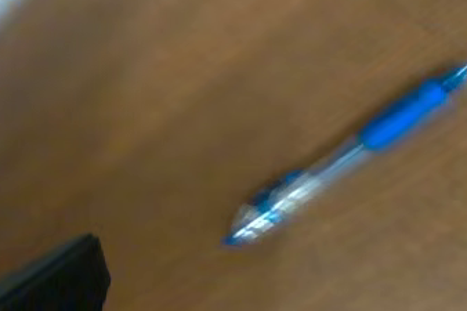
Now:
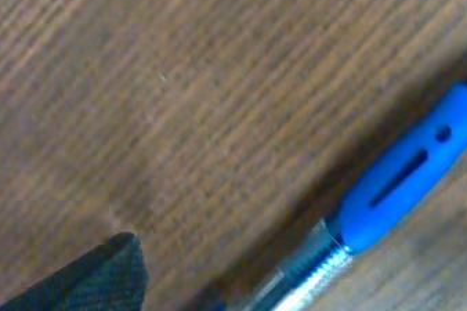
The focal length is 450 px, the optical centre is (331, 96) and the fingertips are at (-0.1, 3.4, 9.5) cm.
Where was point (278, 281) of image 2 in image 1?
[327, 158]
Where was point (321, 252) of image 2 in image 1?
[349, 147]
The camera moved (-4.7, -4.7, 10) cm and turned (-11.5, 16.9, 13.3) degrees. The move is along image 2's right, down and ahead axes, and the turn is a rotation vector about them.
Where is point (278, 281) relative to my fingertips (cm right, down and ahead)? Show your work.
Same point in image 1: (327, 158)
Lens distortion: small
With the camera's turn undone = (327, 158) rotated by (11.5, -16.9, -13.3) degrees = (196, 83)
Parallax in y = 83 - 281 = -198 px
Pixels from centre = 83 - 96 = -13 px
Depth = (focal length * move down - pixels from centre * move ahead) / parallax = (450 * (-4.7) - (-13) * 10) / (-198) = (-2115 - (-130)) / (-198) = -1985 / (-198) = 10.0 cm
Right of the camera = (x - centre x) * depth / focal length = (278 - 331) * 10.0 / 450 = -1.2 cm
Down from the camera = (y - centre y) * depth / focal length = (281 - 96) * 10.0 / 450 = 4.1 cm
From the fingertips = (right, down, depth) - fingertips = (-1.2, 4.1, 10.0) - (-0.1, 3.4, 9.5) = (-1.1, 0.7, 0.5) cm
Between the fingers? yes
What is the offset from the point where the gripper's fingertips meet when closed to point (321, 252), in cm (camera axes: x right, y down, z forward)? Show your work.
Same point in image 1: (349, 147)
Lens distortion: small
With the camera's turn undone = (349, 147) rotated by (11.5, -16.9, -13.3) degrees = (216, 67)
Parallax in y = 67 - 252 = -185 px
Pixels from centre = 67 - 96 = -29 px
Depth = (focal length * move down - pixels from centre * move ahead) / parallax = (450 * (-4.7) - (-29) * 10) / (-185) = (-2115 - (-290)) / (-185) = -1825 / (-185) = 9.9 cm
Right of the camera = (x - centre x) * depth / focal length = (321 - 331) * 9.9 / 450 = -0.2 cm
Down from the camera = (y - centre y) * depth / focal length = (252 - 96) * 9.9 / 450 = 3.4 cm
From the fingertips = (right, down, depth) - fingertips = (-0.2, 3.4, 9.9) - (-0.1, 3.4, 9.5) = (-0.1, 0.0, 0.4) cm
Between the fingers? yes
